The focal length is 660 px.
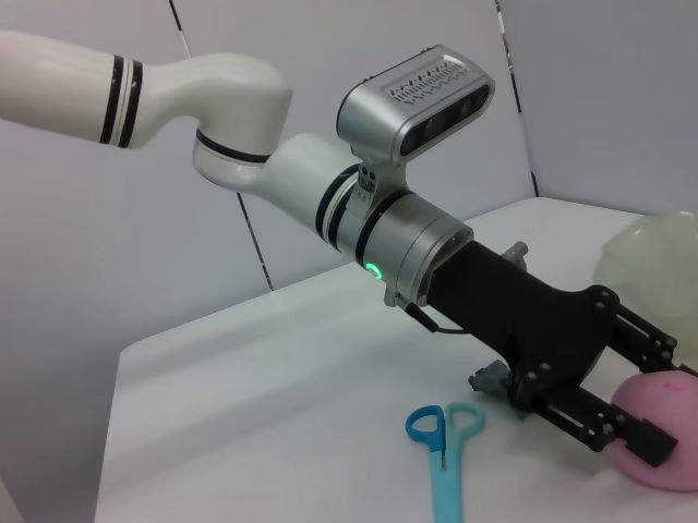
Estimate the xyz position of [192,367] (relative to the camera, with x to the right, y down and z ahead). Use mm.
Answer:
(-170, 109, 688)

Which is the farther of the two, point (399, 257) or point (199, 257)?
point (199, 257)

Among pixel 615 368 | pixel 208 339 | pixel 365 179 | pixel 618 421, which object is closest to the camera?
pixel 618 421

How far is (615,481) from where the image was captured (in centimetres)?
35.5

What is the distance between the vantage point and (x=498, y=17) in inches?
34.87

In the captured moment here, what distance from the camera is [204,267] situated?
33.72 inches

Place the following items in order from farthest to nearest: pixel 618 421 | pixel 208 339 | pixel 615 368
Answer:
pixel 208 339 → pixel 615 368 → pixel 618 421

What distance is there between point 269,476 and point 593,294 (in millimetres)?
247

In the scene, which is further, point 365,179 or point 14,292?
point 14,292

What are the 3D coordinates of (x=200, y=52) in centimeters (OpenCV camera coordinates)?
(-18.9, -25.4, 80.3)

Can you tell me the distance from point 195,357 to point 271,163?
1.099 feet

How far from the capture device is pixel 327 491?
0.417m

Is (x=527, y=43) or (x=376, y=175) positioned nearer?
(x=376, y=175)

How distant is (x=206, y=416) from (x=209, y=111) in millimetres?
268

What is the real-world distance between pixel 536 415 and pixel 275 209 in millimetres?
518

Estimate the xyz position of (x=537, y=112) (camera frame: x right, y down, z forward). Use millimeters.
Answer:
(241, -201, 887)

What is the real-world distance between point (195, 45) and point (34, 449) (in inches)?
21.52

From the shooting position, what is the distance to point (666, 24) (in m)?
0.617

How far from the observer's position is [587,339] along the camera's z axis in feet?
1.124

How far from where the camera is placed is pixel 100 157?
79.4 cm

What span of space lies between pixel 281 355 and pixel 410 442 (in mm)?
237

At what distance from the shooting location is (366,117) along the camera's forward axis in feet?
1.111

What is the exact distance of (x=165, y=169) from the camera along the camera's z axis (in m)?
0.817
